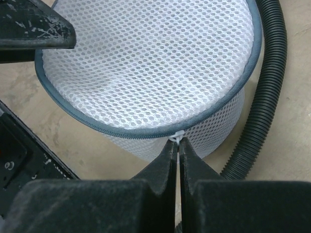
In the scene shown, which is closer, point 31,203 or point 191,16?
point 31,203

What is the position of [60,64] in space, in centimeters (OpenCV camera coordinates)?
(-7.0, -3.8, 16.9)

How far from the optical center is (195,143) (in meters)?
0.17

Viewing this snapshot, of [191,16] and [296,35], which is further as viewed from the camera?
[296,35]

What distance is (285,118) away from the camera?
0.22 meters

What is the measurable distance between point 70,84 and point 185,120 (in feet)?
0.28

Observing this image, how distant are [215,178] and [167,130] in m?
0.06

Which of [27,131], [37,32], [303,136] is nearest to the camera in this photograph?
[37,32]

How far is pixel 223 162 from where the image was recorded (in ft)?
0.78

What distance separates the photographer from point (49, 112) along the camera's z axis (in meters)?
0.39

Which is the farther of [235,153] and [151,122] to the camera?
[235,153]

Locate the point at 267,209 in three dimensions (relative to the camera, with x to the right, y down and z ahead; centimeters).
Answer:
(1.6, 1.3, 2.9)

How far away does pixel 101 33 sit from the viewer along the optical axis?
177mm

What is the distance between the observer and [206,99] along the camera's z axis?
0.444 feet

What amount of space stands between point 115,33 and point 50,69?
5.5 cm

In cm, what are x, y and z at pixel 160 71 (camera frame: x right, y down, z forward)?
(0.4, -3.2, 15.4)

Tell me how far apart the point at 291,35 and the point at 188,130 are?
0.20m

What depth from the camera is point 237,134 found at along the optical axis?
0.784 feet

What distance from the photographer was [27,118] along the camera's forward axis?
41.5 cm

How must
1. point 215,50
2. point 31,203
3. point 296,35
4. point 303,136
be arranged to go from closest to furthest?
point 31,203, point 215,50, point 303,136, point 296,35

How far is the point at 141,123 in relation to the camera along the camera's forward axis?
13.8 centimetres

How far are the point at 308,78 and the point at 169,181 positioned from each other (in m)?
0.23

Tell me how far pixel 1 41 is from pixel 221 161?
0.697ft
